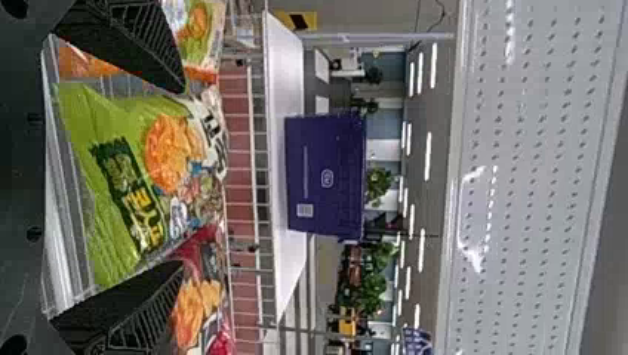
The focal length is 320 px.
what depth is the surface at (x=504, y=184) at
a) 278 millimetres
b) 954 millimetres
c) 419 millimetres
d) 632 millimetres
c)
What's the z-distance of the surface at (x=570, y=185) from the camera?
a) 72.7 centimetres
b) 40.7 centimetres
b)
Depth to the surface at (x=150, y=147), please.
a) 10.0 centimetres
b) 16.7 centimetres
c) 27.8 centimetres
c)
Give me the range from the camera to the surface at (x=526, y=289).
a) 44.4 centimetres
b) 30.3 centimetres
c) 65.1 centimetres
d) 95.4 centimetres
a)
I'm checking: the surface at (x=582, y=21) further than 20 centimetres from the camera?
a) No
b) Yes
b)
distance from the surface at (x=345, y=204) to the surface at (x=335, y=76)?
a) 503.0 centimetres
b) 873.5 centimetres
b)
